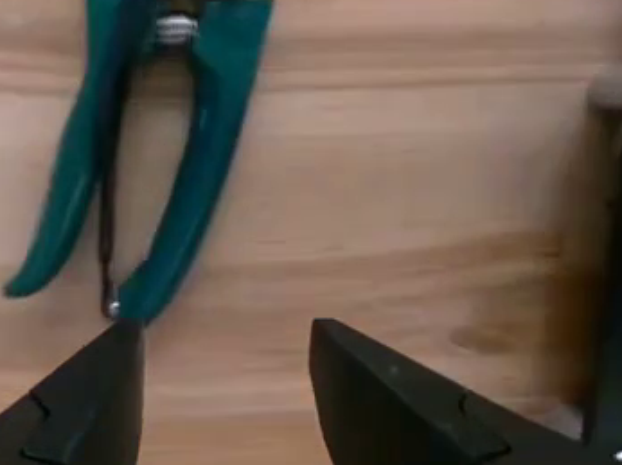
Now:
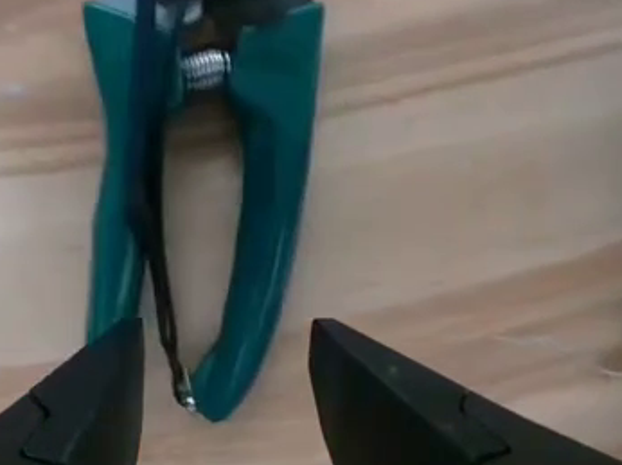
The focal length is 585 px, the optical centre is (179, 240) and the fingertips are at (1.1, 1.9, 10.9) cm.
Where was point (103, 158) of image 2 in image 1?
[76, 93]
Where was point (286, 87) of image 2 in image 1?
[236, 59]
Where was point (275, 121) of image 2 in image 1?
[223, 86]
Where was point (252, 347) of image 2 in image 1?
[170, 276]
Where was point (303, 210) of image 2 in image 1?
[231, 168]
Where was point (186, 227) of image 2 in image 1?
[133, 165]
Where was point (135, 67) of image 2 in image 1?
[119, 18]
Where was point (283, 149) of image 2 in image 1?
[224, 113]
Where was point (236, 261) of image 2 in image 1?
[170, 201]
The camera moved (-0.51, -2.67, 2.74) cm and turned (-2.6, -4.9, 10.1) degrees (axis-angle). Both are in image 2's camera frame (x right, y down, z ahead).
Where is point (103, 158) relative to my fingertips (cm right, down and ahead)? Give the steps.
Match in image 1: (76, 93)
Lens distortion: small
With the camera's turn undone = (76, 93) rotated by (2.6, 4.9, -10.1) degrees = (99, 83)
Parallax in y = 83 - 158 = -75 px
Pixels from centre = 83 - 240 = -157 px
Depth = (focal length * move down - pixels from centre * move ahead) / parallax = (585 * (-2.67) - (-157) * 2.74) / (-75) = (-1561.95 - (-430.18)) / (-75) = -1131.77 / (-75) = 15.1 cm
Right of the camera = (x - centre x) * depth / focal length = (103 - 179) * 15.1 / 585 = -2.0 cm
Down from the camera = (y - centre y) * depth / focal length = (158 - 240) * 15.1 / 585 = -2.1 cm
Offset = (right, down, depth) - fingertips = (-2.0, -2.1, 15.1) - (1.1, 1.9, 10.9) = (-3.1, -4.0, 4.2) cm
Between the fingers? no
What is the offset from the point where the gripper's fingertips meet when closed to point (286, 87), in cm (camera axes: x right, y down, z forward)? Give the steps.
Match in image 1: (236, 59)
Lens distortion: small
With the camera's turn undone = (236, 59) rotated by (2.6, 4.9, -10.1) degrees = (252, 16)
Parallax in y = 16 - 87 = -71 px
Pixels from centre = 16 - 240 = -224 px
Depth = (focal length * move down - pixels from centre * move ahead) / parallax = (585 * (-2.67) - (-224) * 2.74) / (-71) = (-1561.95 - (-613.76)) / (-71) = -948.19 / (-71) = 13.4 cm
Right of the camera = (x - centre x) * depth / focal length = (286 - 179) * 13.4 / 585 = 2.5 cm
Down from the camera = (y - centre y) * depth / focal length = (87 - 240) * 13.4 / 585 = -3.5 cm
Offset = (right, down, depth) - fingertips = (2.5, -3.5, 13.4) - (1.1, 1.9, 10.9) = (1.4, -5.4, 2.5) cm
Between the fingers? no
